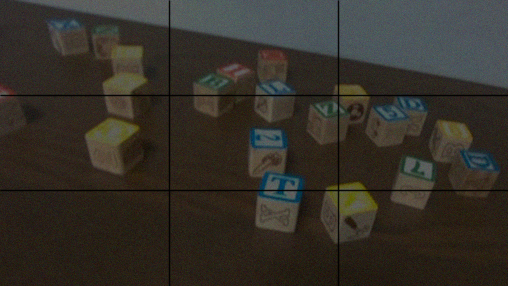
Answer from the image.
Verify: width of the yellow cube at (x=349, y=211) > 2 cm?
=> yes
